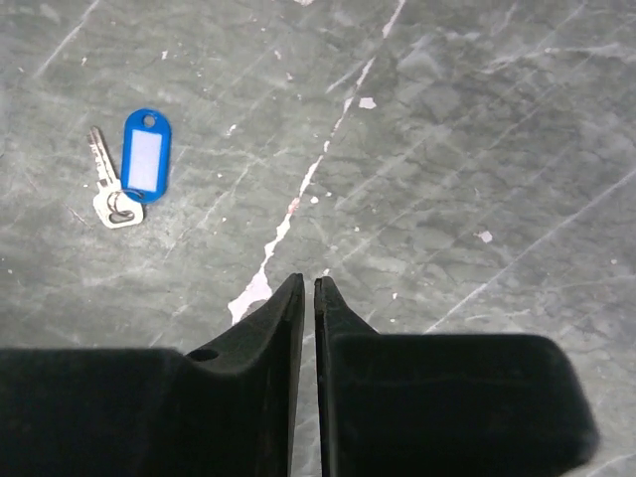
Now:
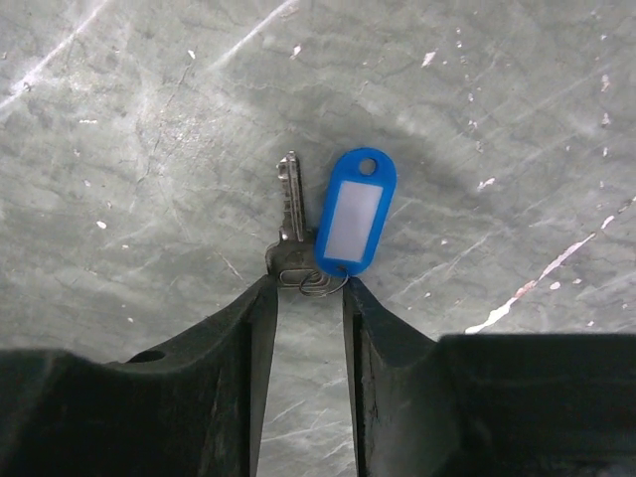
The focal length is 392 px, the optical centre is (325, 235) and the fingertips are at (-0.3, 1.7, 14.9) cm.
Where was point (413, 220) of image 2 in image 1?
[192, 161]
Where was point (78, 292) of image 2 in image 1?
out of view
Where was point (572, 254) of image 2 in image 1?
[314, 173]
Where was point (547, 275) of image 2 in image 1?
[304, 192]
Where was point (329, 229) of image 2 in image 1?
[129, 167]
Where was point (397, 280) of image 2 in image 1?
[198, 210]
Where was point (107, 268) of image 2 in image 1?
out of view
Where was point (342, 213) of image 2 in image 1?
[136, 154]
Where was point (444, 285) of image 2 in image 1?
[233, 210]
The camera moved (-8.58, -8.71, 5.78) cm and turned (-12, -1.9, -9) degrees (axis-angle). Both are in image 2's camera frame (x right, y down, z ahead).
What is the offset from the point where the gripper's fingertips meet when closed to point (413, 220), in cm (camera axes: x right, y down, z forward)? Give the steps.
In image 1: (192, 161)
Lens distortion: small
With the camera's turn undone = (192, 161) rotated by (12, 1.9, 9) degrees = (218, 52)
Parallax in x = 218 - 413 = -195 px
Pixels from centre = 218 - 325 = -107 px
Depth = (focal length × move right - pixels from centre × move ahead) / parallax = (392 × (-8.58) - (-107) × 5.78) / (-195) = (-3363.36 - (-618.46)) / (-195) = -2744.9 / (-195) = 14.1 cm
Right of the camera = (x - centre x) × depth / focal length = (413 - 325) × 14.1 / 392 = 3.2 cm
Down from the camera = (y - centre y) × depth / focal length = (220 - 235) × 14.1 / 392 = -0.5 cm
From the fingertips = (right, down, depth) - fingertips = (3.2, -0.5, 14.1) - (-0.3, 1.7, 14.9) = (3.5, -2.2, -0.8) cm
If I closed now, would that point be between the fingertips? no
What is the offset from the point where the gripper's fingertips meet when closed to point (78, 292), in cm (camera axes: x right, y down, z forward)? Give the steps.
In image 1: out of view, so can't triangulate
Estimated depth ≈ 15.2 cm
Right of the camera = (x - centre x) × depth / focal length = (78 - 325) × 15.2 / 392 = -9.6 cm
Down from the camera = (y - centre y) × depth / focal length = (292 - 235) × 15.2 / 392 = 2.2 cm
From the fingertips = (right, down, depth) - fingertips = (-9.6, 2.2, 15.2) - (-0.3, 1.7, 14.9) = (-9.3, 0.5, 0.3) cm
If I closed now, would that point be between the fingertips? no
